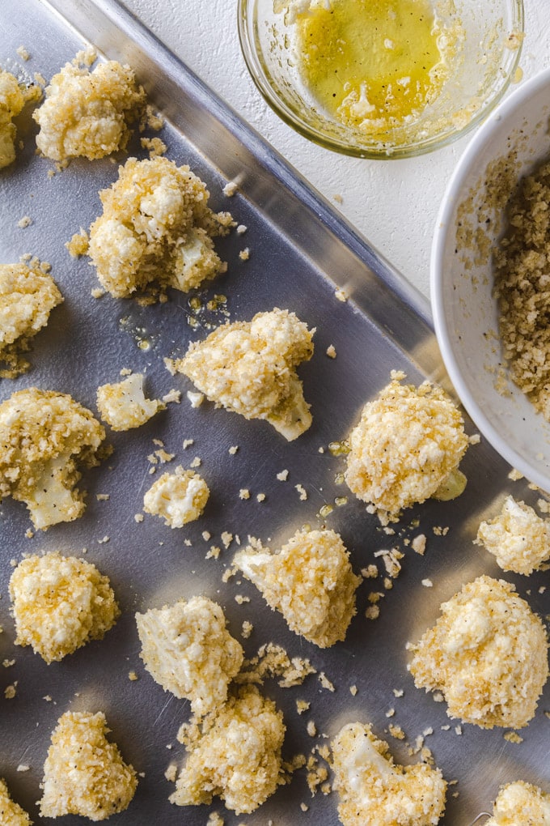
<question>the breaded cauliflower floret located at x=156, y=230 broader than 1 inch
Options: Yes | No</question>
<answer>Yes</answer>
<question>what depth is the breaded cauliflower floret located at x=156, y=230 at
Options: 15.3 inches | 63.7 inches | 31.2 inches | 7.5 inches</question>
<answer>15.3 inches</answer>
